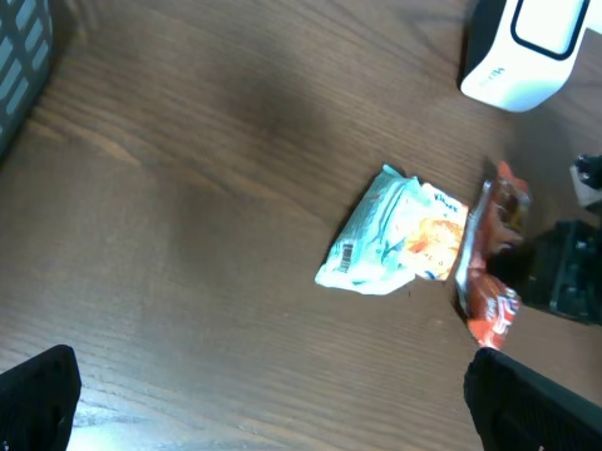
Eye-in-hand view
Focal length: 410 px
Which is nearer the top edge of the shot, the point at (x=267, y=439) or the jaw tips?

The jaw tips are nearer the top of the shot than the point at (x=267, y=439).

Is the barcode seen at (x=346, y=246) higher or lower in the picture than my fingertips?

In the picture, the barcode seen at (x=346, y=246) appears higher than the fingertips.

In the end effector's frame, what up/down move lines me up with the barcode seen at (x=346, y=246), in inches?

It's 3.6 in down.

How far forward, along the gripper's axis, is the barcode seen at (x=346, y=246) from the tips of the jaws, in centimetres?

About 22.7 cm.

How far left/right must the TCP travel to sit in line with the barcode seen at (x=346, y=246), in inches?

Approximately 2.5 in to the right.

